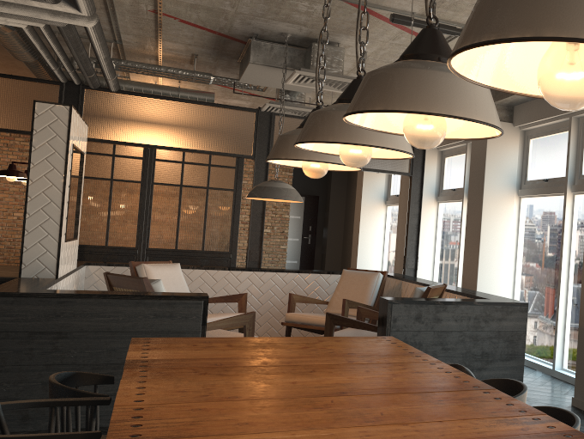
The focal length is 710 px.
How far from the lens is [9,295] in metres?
5.05

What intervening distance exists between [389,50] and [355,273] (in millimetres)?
2490

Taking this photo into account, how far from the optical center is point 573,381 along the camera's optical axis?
6.29m

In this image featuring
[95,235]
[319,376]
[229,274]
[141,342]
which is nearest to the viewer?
[319,376]

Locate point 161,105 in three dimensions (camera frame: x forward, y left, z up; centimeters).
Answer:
(932, 139, 131)

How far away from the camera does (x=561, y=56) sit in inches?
37.3

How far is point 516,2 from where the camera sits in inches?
34.6

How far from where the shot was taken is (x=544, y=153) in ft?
24.5

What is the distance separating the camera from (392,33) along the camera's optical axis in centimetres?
650

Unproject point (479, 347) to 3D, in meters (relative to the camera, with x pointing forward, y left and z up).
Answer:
(5.49, -1.40, -1.01)

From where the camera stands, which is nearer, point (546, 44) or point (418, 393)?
point (546, 44)

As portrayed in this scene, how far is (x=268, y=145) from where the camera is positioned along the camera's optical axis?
9.48 m

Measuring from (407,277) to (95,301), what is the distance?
4136 mm

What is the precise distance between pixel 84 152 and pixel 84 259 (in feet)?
10.2

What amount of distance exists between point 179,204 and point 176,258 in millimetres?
701

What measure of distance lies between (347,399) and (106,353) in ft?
10.1

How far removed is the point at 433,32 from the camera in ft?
5.29

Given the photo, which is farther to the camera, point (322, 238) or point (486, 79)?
point (322, 238)

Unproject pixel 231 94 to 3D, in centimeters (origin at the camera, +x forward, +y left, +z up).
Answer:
(1090, 76, 173)

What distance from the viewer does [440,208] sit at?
34.8 ft

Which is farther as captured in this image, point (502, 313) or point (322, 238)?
point (322, 238)

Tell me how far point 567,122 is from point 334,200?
9.35m

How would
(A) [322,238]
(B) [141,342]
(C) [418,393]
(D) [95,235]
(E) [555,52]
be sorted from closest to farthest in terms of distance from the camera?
(E) [555,52] < (C) [418,393] < (B) [141,342] < (D) [95,235] < (A) [322,238]
